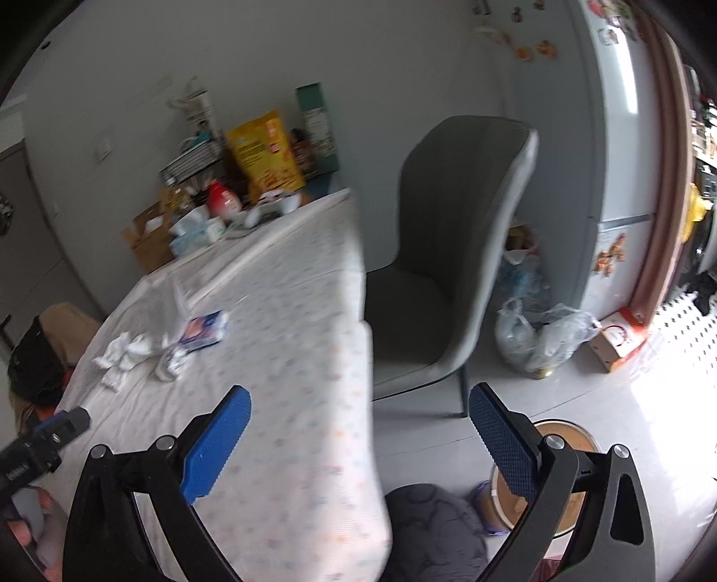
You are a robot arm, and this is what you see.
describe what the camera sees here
A gripper with blue pads is over a cloth-covered table with crumpled tissues and assorted packages, next to a grey chair, with a fridge and plastic bags on the floor beyond.

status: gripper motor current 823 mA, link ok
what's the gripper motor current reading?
The gripper motor current is 823 mA.

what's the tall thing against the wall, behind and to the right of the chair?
a fridge

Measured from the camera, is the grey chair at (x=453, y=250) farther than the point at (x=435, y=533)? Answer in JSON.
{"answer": true}

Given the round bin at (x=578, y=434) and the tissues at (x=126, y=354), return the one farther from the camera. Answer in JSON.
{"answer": "round bin"}

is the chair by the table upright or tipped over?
upright

